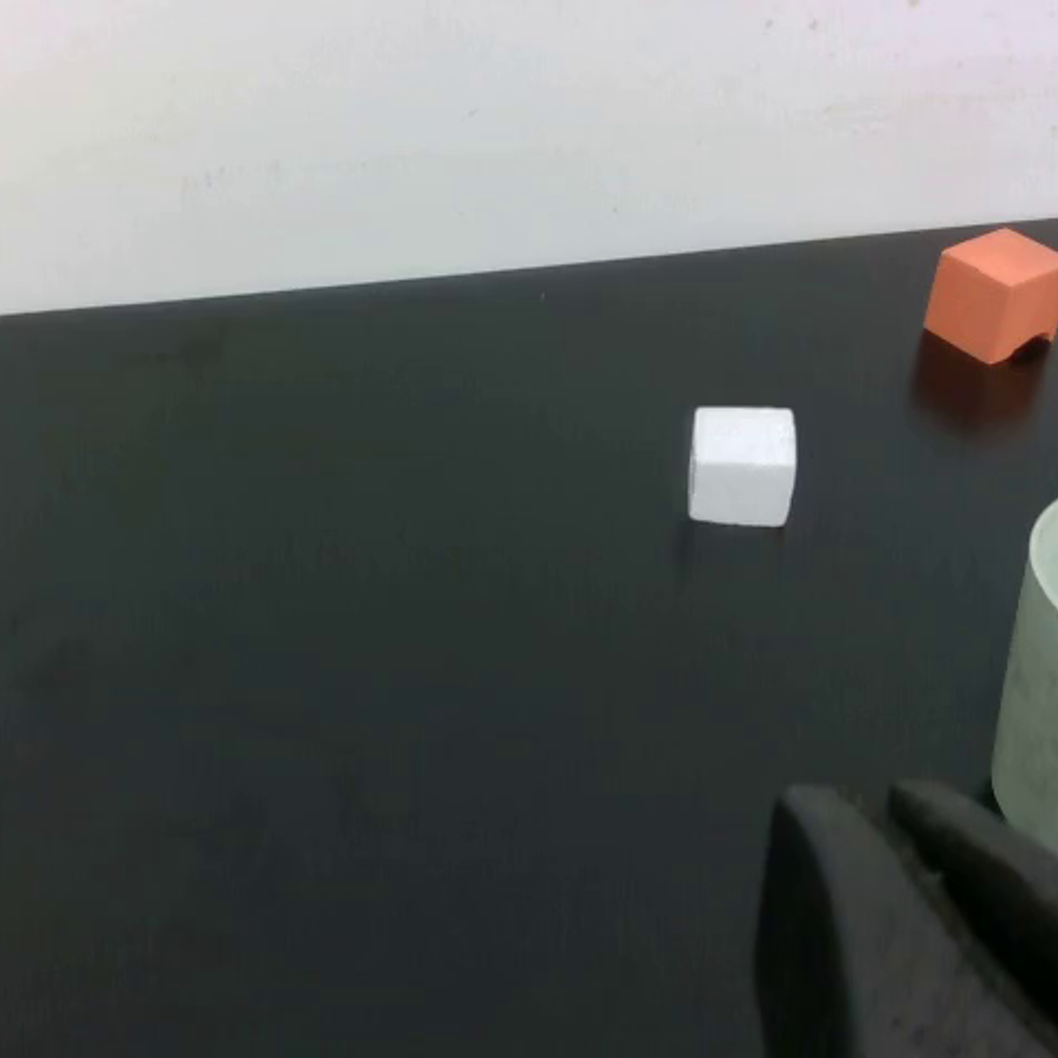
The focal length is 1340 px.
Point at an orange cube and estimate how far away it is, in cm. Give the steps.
Location: (995, 303)
Edge pixels: (992, 232), (992, 362)
Apparent span = 362 − 232 = 130 px
True span ≈ 5.7 cm
Depth = focal length × true span ÷ apparent span = 1340 × 5.7 ÷ 130 = 58.8 cm
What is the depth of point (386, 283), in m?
0.640
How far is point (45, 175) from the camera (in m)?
0.594
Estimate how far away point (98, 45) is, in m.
0.560
